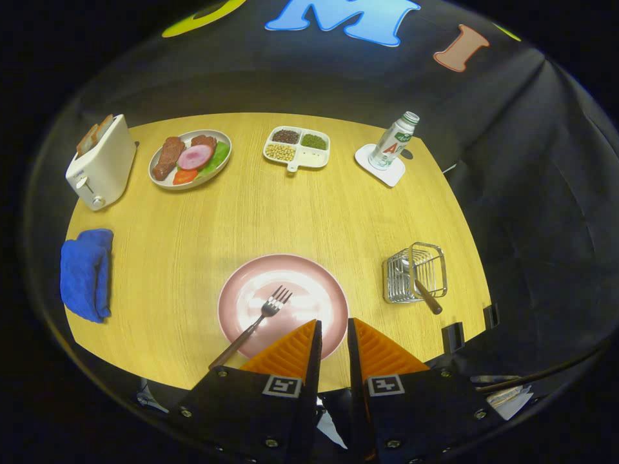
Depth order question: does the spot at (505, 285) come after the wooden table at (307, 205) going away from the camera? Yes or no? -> yes
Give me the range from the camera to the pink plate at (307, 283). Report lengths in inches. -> 13 inches
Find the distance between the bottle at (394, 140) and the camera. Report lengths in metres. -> 0.43 metres
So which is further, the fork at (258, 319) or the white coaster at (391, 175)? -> the white coaster
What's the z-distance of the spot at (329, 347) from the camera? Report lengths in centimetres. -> 28 centimetres
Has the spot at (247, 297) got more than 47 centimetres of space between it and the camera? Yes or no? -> no
